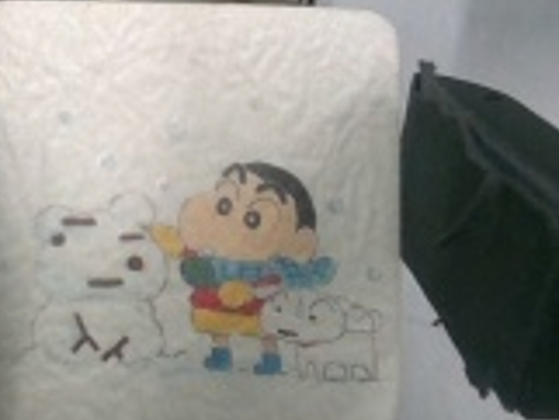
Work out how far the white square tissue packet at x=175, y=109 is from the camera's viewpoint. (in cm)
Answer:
9.1 cm
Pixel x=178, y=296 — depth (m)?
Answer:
0.089 m
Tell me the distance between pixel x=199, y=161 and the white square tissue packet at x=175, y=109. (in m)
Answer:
0.007 m
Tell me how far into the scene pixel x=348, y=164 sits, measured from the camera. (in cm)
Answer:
9.5 cm
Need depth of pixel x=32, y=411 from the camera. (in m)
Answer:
0.085 m
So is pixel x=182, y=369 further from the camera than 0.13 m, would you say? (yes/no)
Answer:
No
